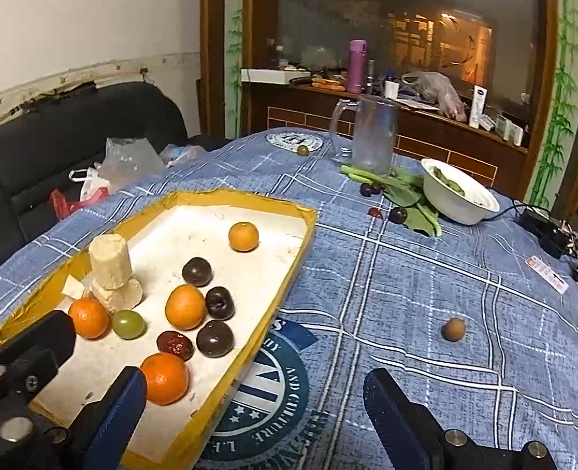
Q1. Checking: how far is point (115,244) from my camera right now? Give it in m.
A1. 0.224

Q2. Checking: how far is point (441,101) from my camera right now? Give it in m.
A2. 1.023

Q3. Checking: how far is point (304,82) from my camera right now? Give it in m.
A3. 1.226

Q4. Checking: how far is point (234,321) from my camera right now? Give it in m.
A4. 0.253

